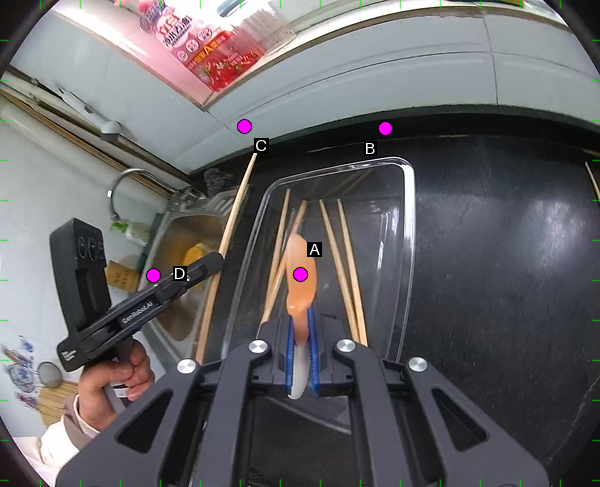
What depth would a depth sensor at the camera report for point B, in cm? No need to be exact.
28cm.
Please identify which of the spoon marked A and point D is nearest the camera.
The spoon marked A.
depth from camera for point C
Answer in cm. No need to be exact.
38cm.
